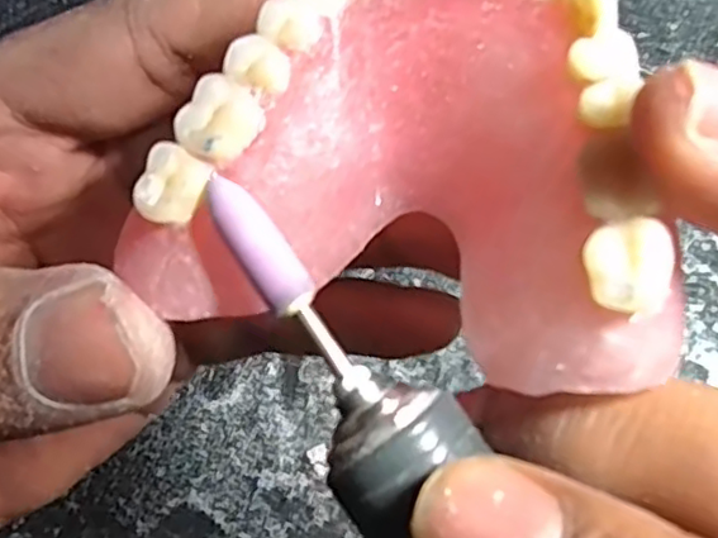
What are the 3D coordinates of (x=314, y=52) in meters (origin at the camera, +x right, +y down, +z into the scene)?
(-0.005, -0.027, 0.090)

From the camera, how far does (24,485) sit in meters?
0.156

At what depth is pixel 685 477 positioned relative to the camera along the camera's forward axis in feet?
0.229

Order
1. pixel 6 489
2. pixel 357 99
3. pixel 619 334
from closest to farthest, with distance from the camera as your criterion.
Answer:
pixel 619 334, pixel 357 99, pixel 6 489

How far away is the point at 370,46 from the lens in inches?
3.62

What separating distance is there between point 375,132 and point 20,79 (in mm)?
59

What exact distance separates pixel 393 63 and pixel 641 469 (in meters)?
0.055

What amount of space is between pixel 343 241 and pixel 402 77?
0.022 metres

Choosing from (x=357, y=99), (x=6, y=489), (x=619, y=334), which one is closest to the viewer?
(x=619, y=334)

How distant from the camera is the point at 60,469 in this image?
157mm

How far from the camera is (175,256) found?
86mm

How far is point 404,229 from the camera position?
0.101 m

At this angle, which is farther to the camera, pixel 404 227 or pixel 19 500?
pixel 19 500

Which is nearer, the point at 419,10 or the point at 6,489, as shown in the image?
the point at 419,10

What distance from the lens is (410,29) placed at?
0.301 feet

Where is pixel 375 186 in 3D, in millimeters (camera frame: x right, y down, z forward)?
(2, -11, 97)

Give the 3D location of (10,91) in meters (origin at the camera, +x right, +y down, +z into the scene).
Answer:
(-0.054, -0.028, 0.114)

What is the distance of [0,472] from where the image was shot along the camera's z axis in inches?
5.98

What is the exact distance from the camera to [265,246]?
82 millimetres

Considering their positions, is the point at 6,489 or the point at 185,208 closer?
the point at 185,208

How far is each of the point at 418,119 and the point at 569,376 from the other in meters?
0.039
